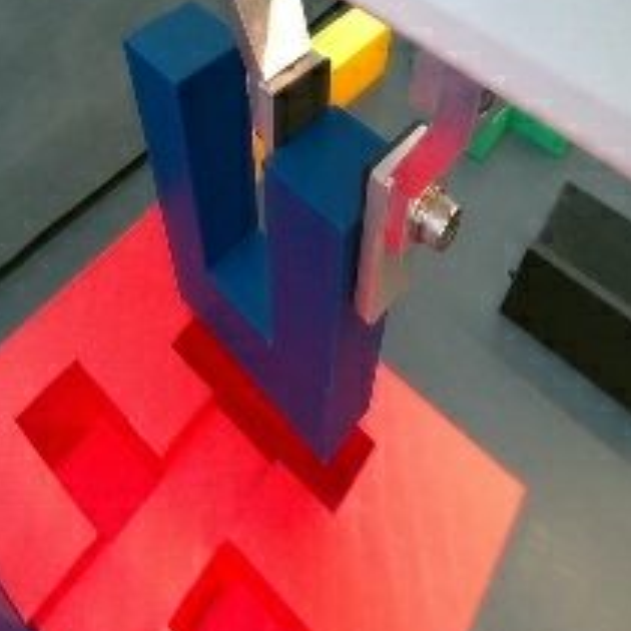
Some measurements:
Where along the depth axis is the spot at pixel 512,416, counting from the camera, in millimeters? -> Roughly 294 mm.
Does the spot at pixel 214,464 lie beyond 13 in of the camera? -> No.
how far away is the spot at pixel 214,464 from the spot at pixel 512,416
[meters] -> Roughly 0.19 m.
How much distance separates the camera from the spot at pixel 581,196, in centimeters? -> Roughly 34 cm.
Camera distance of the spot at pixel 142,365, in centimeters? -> Roughly 23 cm.
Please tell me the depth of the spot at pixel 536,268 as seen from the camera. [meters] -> Roughly 0.30 m.
